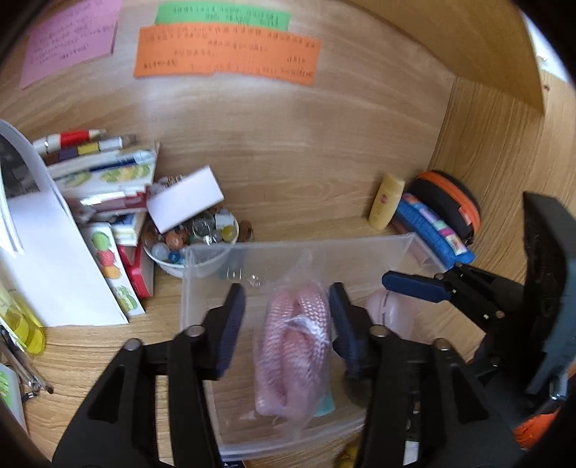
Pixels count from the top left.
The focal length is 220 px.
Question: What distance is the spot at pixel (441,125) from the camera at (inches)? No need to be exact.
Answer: 13 in.

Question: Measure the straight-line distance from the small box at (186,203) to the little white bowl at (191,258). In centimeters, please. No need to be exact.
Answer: 5 cm.

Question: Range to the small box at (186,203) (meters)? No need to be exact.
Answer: 0.19 m.

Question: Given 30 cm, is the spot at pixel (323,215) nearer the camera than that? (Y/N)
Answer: N.

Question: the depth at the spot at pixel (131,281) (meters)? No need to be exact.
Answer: 0.16 m.

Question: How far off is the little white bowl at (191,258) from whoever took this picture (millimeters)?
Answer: 166 mm.

